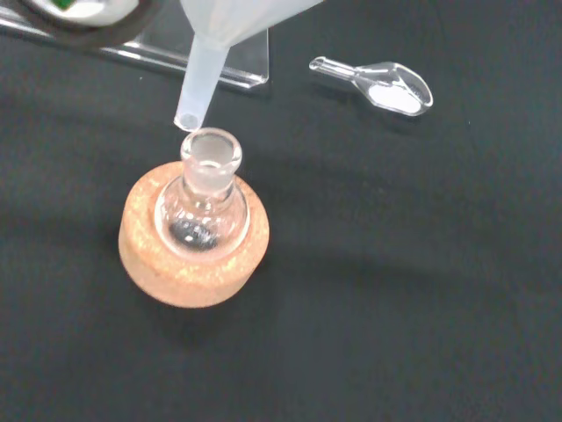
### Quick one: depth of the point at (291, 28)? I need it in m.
0.449 m, roughly.

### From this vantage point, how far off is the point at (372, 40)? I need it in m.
I'd estimate 0.482 m.

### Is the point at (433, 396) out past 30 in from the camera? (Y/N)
N

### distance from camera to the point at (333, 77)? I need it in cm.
Around 43.5 cm.

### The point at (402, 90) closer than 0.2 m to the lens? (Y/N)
N

